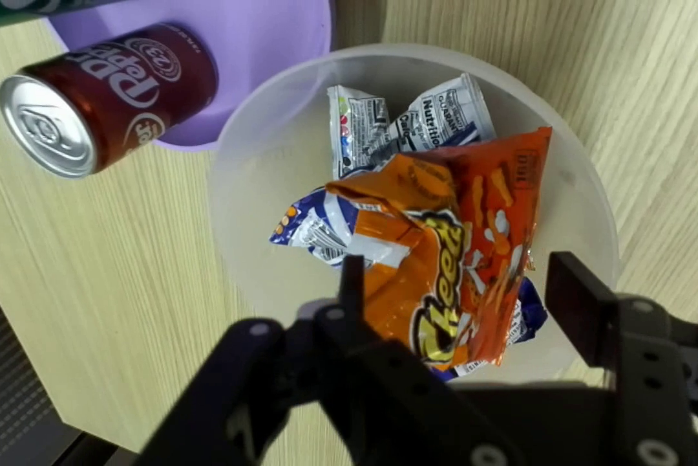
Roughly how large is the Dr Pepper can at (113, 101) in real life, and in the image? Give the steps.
Physical size ≈ 11.3 cm
Opposite edges: (14, 134), (216, 69)
Apparent size = √((216 - 14)² + (134 - 69)²) = 212 px
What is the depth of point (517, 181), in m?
0.185
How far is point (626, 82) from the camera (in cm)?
23.4
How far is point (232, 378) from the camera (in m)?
0.096
